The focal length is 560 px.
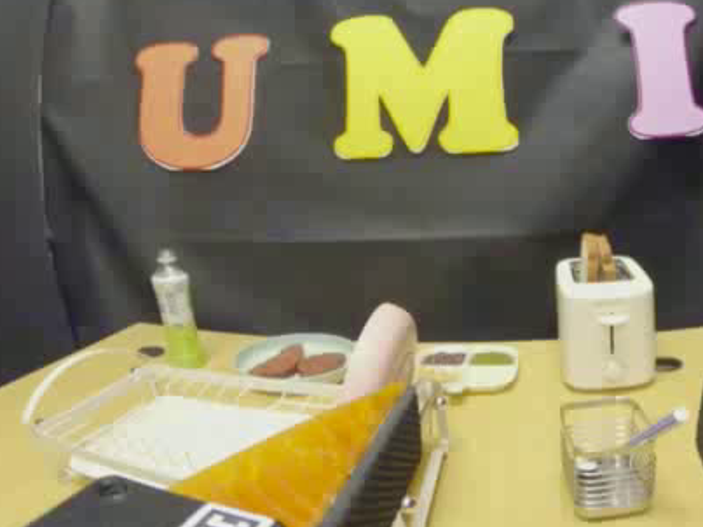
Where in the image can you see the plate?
[382, 349]

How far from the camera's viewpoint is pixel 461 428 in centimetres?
66.1

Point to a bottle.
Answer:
[178, 311]

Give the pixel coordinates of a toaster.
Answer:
[602, 327]

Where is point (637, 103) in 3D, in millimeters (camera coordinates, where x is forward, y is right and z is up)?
(892, 514, 334)

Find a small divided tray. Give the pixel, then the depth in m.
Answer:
[468,365], 0.829 m

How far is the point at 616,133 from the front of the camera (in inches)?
36.04

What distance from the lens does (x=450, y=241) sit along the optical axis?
3.367ft

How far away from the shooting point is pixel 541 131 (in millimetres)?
954

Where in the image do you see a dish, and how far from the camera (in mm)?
(290,355), 938 mm

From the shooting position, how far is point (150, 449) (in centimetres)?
59.8

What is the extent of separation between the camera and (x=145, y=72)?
1.121 m

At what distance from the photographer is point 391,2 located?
982 millimetres

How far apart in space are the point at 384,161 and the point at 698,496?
0.827 meters

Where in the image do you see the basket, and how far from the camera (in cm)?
[607, 461], 40.4 cm

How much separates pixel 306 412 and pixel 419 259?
0.456 m

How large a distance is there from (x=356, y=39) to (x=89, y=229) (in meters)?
0.778

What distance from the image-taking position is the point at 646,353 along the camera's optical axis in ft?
2.132

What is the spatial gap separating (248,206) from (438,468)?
72.4cm

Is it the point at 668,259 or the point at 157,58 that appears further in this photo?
the point at 157,58

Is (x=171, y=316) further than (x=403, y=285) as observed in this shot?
No

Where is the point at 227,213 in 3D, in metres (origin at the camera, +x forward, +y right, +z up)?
(1.129, -0.258, 0.104)

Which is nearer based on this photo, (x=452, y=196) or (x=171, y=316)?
(x=171, y=316)
